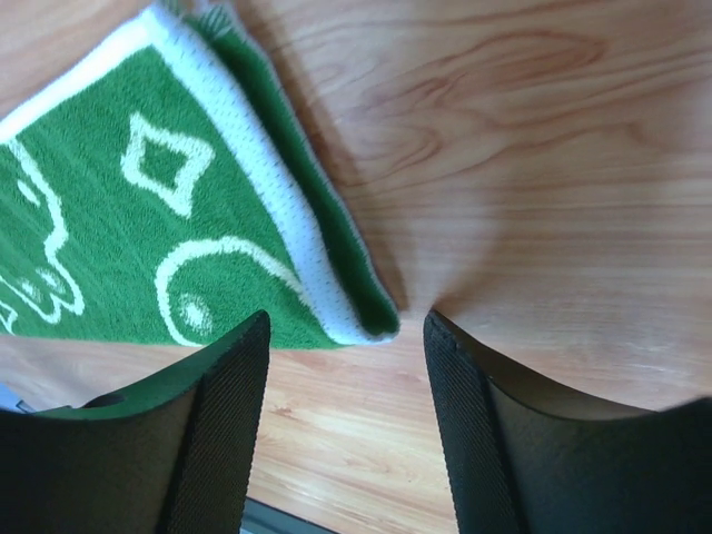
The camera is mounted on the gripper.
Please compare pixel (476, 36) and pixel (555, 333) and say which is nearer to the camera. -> Pixel (476, 36)
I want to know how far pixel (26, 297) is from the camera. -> 29.2 cm
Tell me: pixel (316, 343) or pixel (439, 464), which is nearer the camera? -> Pixel (316, 343)
